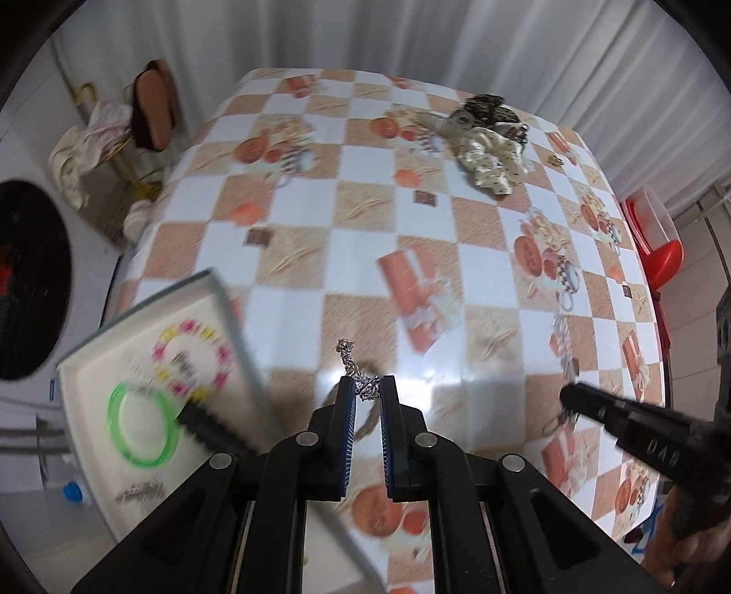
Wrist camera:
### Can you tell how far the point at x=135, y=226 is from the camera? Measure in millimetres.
573 mm

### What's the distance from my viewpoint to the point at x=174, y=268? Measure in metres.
0.218 m

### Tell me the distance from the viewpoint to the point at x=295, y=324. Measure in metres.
0.222 m

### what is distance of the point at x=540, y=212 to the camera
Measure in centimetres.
31.1 cm

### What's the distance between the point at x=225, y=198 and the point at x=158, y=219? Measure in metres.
0.084 m

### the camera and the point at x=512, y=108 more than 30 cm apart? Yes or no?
yes

